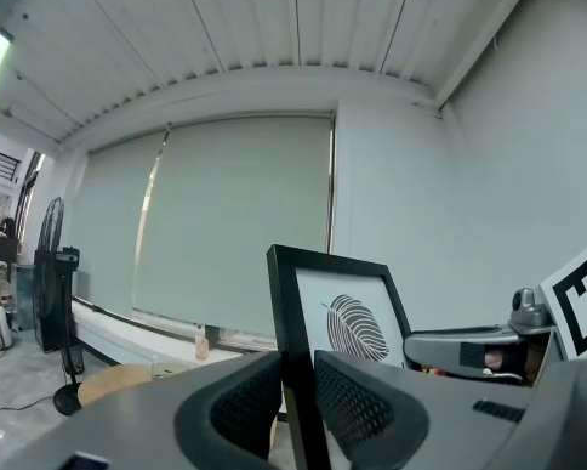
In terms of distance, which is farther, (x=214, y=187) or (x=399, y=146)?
(x=214, y=187)

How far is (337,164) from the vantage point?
1585 millimetres

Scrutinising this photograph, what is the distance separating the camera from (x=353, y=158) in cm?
156.1

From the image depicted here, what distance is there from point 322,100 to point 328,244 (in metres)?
1.638

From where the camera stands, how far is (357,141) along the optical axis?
5.266ft

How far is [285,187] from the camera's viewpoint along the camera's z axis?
71.60 inches

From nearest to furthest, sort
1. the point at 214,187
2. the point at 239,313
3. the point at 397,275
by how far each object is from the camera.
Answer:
the point at 397,275 < the point at 239,313 < the point at 214,187

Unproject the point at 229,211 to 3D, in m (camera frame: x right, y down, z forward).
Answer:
(-0.635, -0.240, 1.804)

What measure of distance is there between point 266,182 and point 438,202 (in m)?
1.648

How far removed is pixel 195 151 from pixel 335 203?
1773mm

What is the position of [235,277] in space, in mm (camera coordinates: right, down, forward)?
(-544, 389, 1645)

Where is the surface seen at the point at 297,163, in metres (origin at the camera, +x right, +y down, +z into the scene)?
(0.041, -0.744, 1.874)

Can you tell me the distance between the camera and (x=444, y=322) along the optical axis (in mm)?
1151

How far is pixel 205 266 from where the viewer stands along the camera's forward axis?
1694 millimetres

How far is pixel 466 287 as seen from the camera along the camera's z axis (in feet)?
3.928

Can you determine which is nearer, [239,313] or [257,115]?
[239,313]

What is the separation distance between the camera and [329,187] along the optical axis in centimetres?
178.5

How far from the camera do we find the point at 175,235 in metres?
1.803

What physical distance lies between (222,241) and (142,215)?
120.6 cm

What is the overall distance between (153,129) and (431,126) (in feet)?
11.777

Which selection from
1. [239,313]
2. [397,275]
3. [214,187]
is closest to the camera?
[397,275]

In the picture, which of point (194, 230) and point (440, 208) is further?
point (194, 230)

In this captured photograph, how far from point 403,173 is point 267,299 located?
66.54 inches
